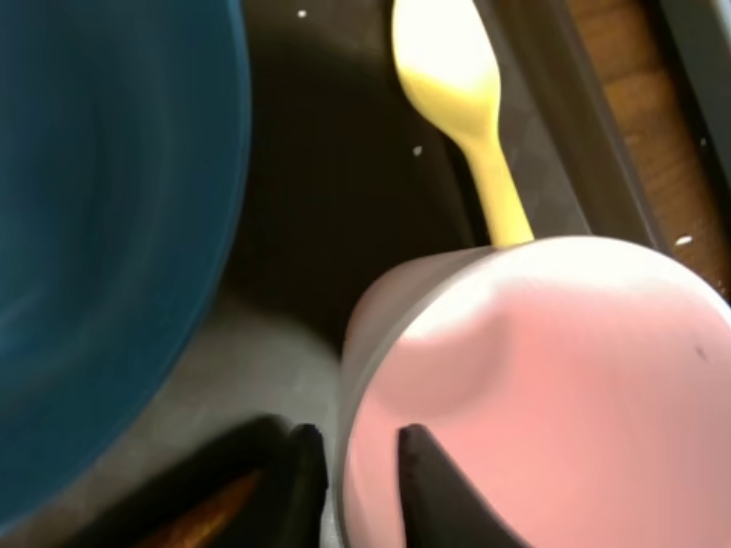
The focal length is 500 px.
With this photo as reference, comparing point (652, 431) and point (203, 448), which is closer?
point (652, 431)

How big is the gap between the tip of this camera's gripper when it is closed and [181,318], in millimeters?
45

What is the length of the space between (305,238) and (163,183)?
44mm

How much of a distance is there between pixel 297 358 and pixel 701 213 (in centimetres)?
16.0

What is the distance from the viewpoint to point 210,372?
14.9 centimetres

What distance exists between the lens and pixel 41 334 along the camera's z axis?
0.14m

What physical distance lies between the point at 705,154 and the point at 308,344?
0.16 meters

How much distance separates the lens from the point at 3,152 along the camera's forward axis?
0.13 metres

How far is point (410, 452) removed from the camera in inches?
3.15

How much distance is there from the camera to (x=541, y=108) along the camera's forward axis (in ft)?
0.56

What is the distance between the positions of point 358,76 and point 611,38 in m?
0.10

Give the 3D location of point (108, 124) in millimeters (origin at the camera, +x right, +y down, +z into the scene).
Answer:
(-73, -43, 138)

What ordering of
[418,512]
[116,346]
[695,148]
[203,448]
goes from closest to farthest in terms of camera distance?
[418,512] → [116,346] → [203,448] → [695,148]

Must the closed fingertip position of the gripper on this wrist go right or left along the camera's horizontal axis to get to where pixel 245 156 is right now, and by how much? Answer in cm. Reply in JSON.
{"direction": "left", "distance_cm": 2.2}

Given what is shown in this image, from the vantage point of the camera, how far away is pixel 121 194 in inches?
5.45

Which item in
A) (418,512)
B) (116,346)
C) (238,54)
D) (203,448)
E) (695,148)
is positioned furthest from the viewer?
(695,148)

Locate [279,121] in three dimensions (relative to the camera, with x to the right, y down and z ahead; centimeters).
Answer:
(-2.7, -4.7, 15.2)

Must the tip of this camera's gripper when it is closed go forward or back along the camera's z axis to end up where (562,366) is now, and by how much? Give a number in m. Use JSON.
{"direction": "forward", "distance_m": 0.031}

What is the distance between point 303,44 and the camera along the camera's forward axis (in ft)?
0.50

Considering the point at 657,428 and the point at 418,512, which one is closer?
the point at 418,512

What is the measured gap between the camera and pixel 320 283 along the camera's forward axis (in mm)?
156

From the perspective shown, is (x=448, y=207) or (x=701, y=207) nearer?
(x=448, y=207)

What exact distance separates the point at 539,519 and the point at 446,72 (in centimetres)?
12.7

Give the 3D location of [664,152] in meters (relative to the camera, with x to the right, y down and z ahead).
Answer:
(0.110, -0.045, 0.184)

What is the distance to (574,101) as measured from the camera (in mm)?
171

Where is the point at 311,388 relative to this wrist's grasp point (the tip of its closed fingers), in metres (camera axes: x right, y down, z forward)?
(-0.014, 0.003, 0.061)

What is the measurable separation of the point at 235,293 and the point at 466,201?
3.17 inches
